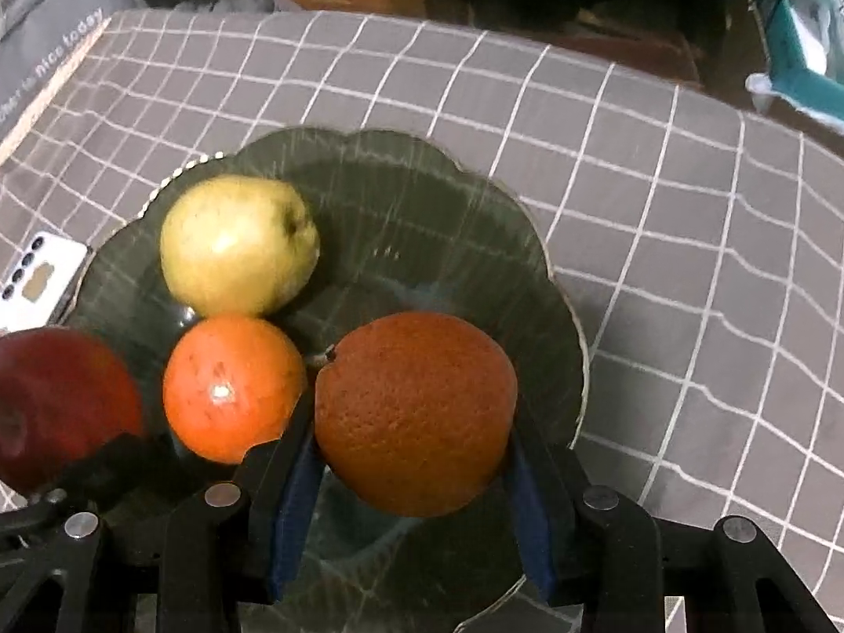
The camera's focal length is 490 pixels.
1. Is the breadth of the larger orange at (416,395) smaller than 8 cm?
Yes
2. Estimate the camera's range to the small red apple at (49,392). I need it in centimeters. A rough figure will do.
~13 cm
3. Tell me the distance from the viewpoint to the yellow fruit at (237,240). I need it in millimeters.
~189 mm
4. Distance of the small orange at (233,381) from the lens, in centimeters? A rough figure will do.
~16 cm
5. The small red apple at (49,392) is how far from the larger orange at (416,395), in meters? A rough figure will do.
~0.13 m
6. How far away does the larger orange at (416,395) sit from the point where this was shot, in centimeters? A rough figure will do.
~9 cm
